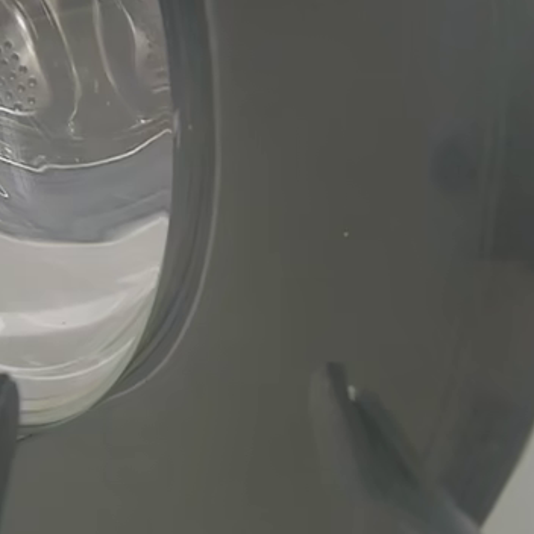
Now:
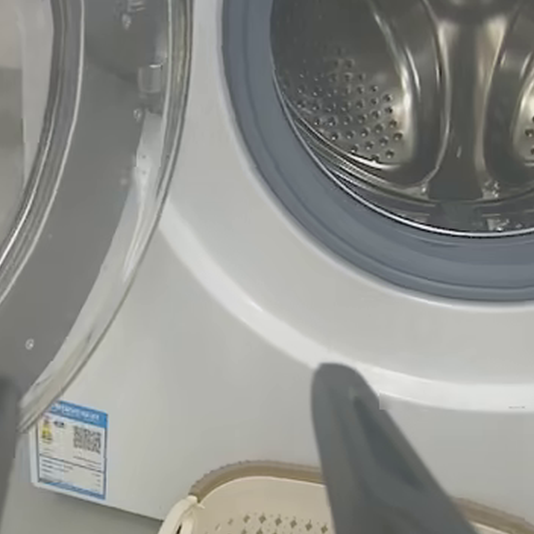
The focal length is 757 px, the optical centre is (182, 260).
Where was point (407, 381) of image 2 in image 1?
[48, 327]
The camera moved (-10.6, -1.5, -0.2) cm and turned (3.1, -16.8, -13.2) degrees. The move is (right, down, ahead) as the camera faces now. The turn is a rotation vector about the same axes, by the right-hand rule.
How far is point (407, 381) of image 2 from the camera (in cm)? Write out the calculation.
Match in image 1: (48, 327)
Lens distortion: small
Without the rotation = (48, 327) rotated by (-3.1, 16.8, 13.2) degrees = (253, 361)
Shift in x = 253 - 407 = -154 px
Pixels from centre = 253 - 182 = 71 px
Depth = (focal length · move right - pixels from centre · move ahead) / shift = (757 · (-10.6) - 71 · (-0.2)) / (-154) = (-8024.2 - (-14.2)) / (-154) = -8010 / (-154) = 52.0 cm
